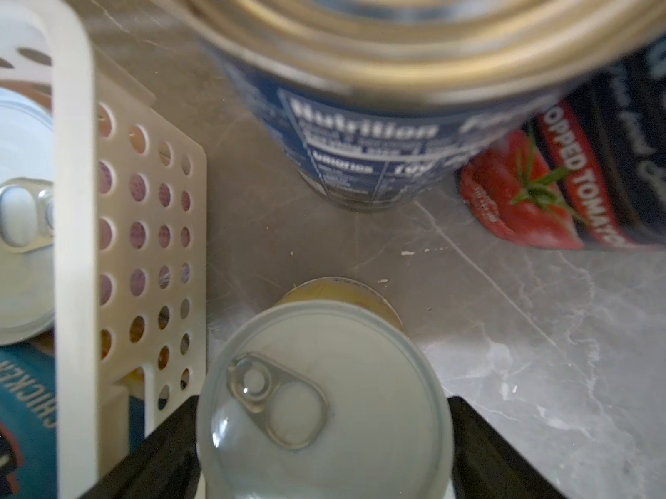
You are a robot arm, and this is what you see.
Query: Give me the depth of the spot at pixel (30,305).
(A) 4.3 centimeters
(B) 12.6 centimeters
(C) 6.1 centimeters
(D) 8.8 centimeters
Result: D
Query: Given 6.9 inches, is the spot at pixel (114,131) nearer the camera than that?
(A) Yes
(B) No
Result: A
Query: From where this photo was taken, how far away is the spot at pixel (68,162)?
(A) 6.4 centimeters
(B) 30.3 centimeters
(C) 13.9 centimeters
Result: A
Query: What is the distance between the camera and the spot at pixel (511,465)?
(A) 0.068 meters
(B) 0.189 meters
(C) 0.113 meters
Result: A
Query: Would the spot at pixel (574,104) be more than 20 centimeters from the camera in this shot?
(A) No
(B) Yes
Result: A
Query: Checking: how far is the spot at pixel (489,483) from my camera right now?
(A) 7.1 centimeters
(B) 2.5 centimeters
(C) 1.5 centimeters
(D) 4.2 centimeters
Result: A
